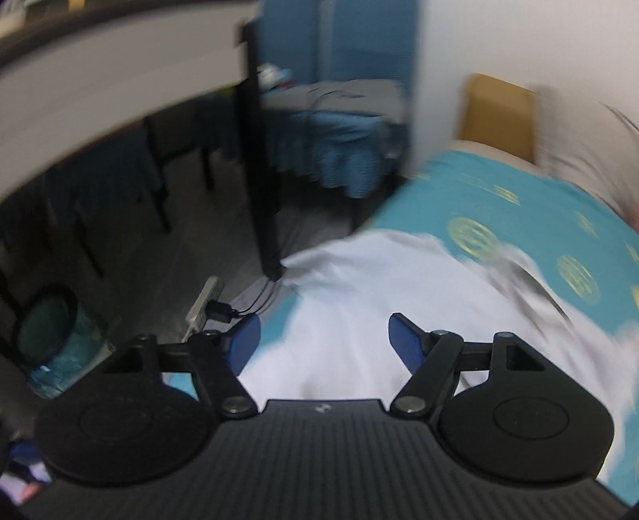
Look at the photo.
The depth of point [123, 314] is 740 mm.
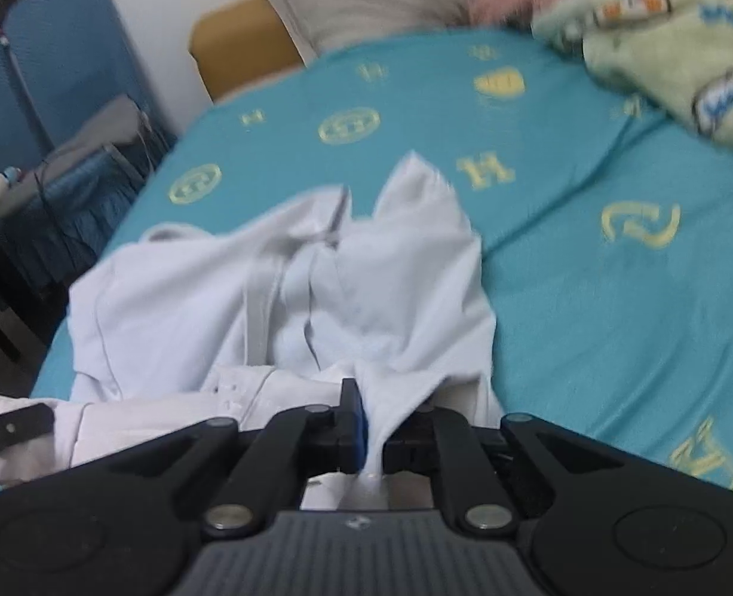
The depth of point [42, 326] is 693 mm.
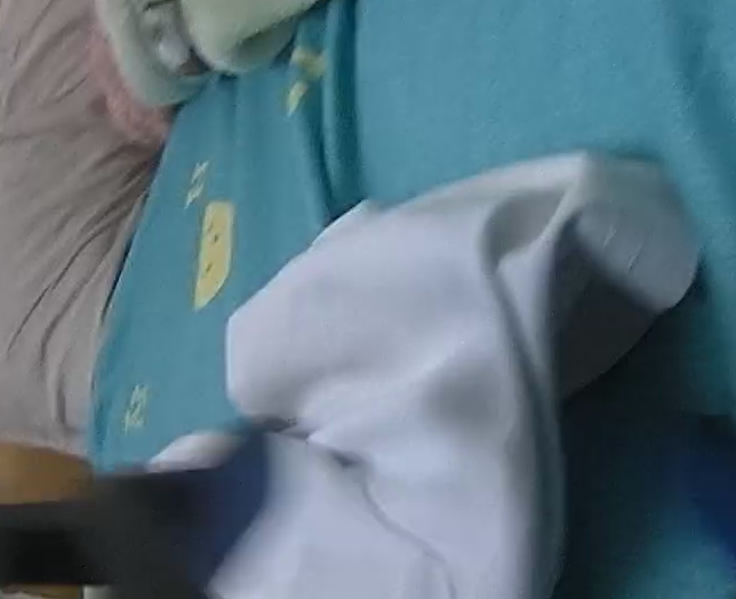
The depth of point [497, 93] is 230 mm.
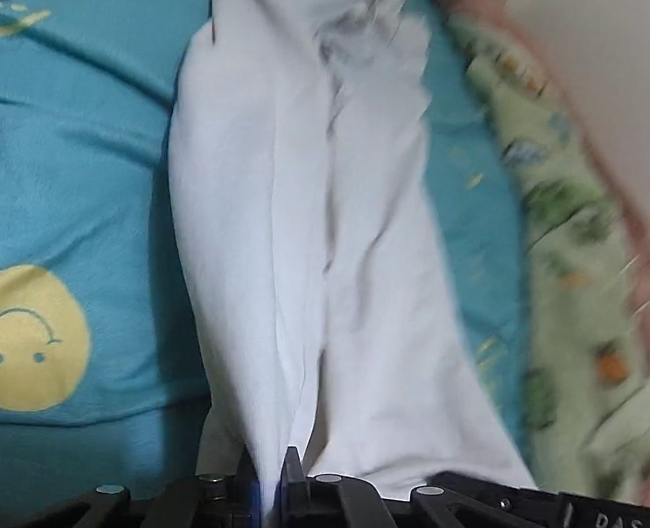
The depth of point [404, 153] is 423 mm.
